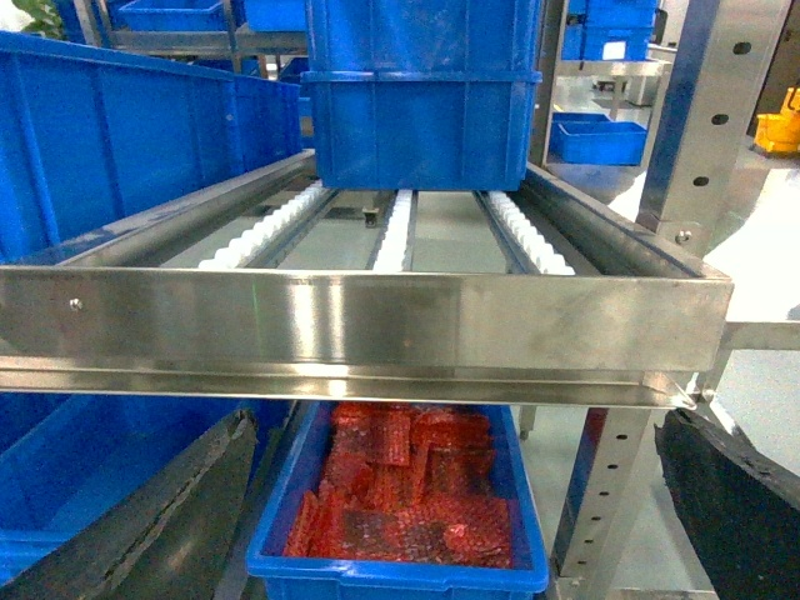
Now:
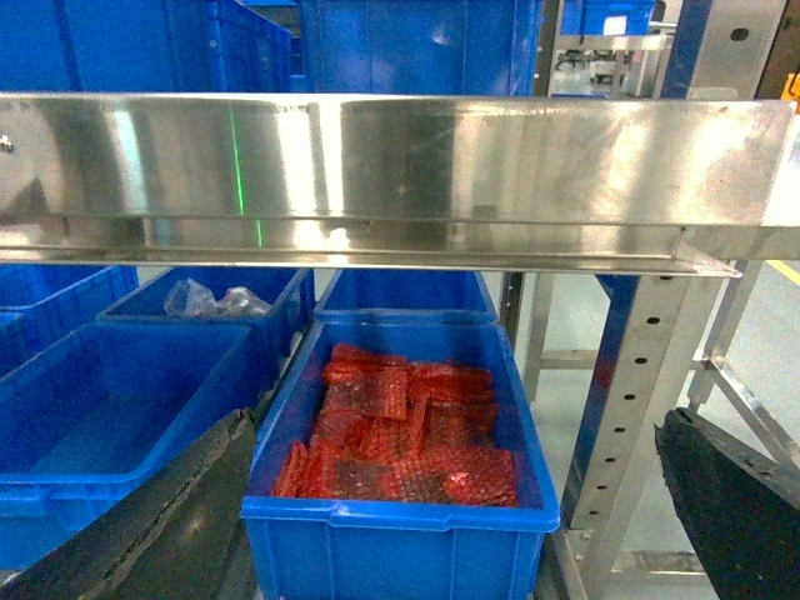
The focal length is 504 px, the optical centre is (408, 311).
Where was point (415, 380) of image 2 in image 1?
[417, 426]
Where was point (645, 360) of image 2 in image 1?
[626, 437]
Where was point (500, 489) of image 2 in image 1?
[495, 541]
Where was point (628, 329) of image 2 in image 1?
[610, 410]
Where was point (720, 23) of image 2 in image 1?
[684, 171]
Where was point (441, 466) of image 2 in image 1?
[441, 517]
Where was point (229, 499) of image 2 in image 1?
on the gripper
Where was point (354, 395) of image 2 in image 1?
[360, 441]
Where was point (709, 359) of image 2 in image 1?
[702, 390]
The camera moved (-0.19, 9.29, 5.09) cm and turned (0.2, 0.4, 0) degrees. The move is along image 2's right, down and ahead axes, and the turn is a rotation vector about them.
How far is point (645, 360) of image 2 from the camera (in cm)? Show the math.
In image 1: (626, 437)
Lens distortion: small
Corrected for the turn = (626, 437) rotated by (-0.2, -0.4, 0) degrees = (622, 438)
Disparity in y = 438 - 360 = 78 px
Pixels from centre = 438 - 311 = 127 px
Depth = (focal length × move down - pixels from centre × move ahead) / disparity = (504 × 9.29 - 127 × 5.09) / 78 = (4682.16 - 646.43) / 78 = 4035.73 / 78 = 51.7 cm
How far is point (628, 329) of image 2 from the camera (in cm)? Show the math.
In image 1: (610, 410)
Lens distortion: small
Corrected for the turn = (610, 410) rotated by (-0.2, -0.4, 0) degrees = (606, 412)
Disparity in y = 412 - 329 = 83 px
Pixels from centre = 412 - 311 = 101 px
Depth = (focal length × move down - pixels from centre × move ahead) / disparity = (504 × 9.29 - 101 × 5.09) / 83 = (4682.16 - 514.09) / 83 = 4168.07 / 83 = 50.2 cm
